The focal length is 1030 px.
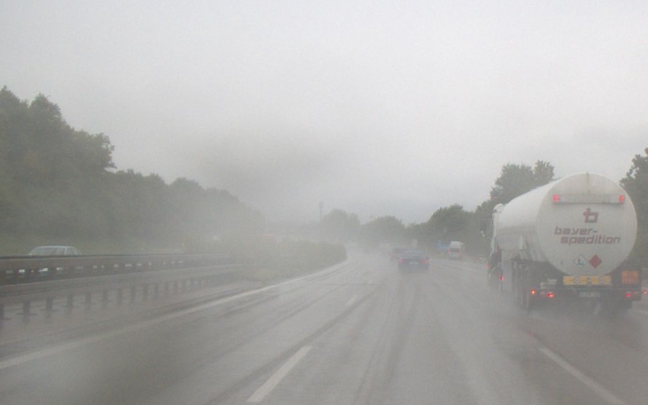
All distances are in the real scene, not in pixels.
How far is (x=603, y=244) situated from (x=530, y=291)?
1.91 meters

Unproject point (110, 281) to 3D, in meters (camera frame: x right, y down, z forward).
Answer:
(-5.23, 1.87, 26.10)

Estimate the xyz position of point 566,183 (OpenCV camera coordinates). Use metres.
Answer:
(5.41, -0.42, 22.62)

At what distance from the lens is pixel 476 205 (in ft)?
75.8

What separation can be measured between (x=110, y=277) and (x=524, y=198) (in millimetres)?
10583

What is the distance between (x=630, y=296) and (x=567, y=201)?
250cm

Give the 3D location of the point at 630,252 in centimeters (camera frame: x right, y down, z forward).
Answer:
(688, 107, 2258)

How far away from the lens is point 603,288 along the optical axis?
22.7 metres

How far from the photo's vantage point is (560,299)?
22.2 m

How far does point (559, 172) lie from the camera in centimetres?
2283

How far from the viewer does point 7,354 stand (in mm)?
16028

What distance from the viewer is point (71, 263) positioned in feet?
94.9

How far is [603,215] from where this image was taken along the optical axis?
890 inches

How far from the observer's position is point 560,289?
22.7 metres

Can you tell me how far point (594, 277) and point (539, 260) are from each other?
1302 millimetres

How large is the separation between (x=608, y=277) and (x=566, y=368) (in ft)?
7.13

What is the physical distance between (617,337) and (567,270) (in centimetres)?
181

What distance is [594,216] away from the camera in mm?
22640
